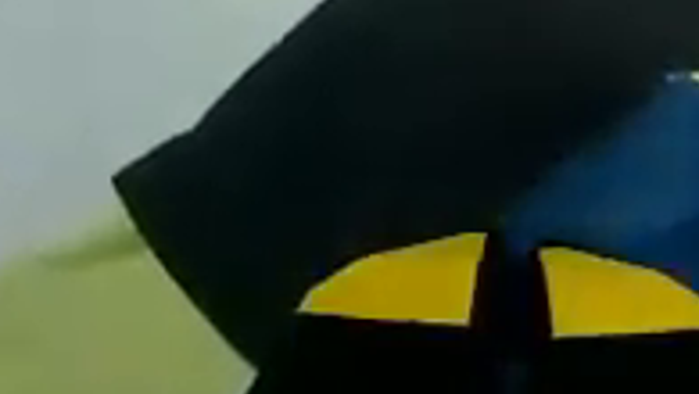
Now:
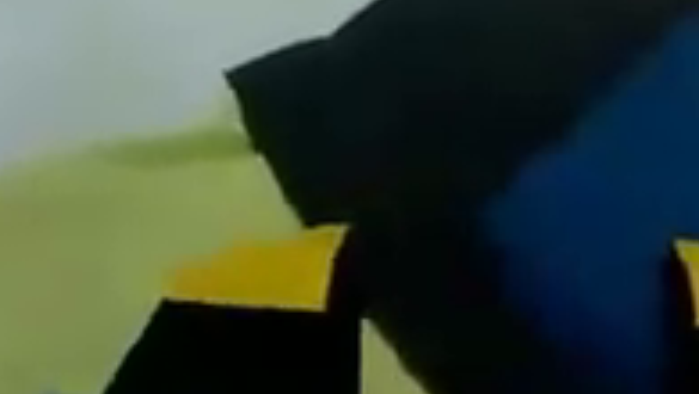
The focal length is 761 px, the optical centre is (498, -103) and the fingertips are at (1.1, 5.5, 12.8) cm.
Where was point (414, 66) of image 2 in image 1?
[272, 143]
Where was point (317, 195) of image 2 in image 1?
[205, 275]
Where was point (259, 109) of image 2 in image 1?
[145, 207]
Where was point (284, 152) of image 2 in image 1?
[170, 243]
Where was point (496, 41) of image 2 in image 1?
[345, 102]
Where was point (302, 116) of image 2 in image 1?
[181, 207]
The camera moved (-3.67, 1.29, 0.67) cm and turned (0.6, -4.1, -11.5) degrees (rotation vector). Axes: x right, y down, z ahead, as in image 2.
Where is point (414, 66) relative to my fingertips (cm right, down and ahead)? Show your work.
In image 1: (272, 143)
Lens distortion: too large to triangulate
Depth ≈ 18.9 cm
Right of the camera ≈ -2.2 cm
Down from the camera ≈ 4.3 cm
Offset = (right, down, depth) − fingertips = (-2.2, 4.3, 18.9) − (1.1, 5.5, 12.8) = (-3.3, -1.2, 6.1) cm
Between the fingers? no
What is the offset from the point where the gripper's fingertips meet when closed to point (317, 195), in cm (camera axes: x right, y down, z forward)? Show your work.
In image 1: (205, 275)
Lens distortion: too large to triangulate
Depth ≈ 16.2 cm
Right of the camera ≈ -4.2 cm
Down from the camera ≈ 6.8 cm
Offset = (right, down, depth) − fingertips = (-4.2, 6.8, 16.2) − (1.1, 5.5, 12.8) = (-5.3, 1.3, 3.4) cm
Between the fingers? no
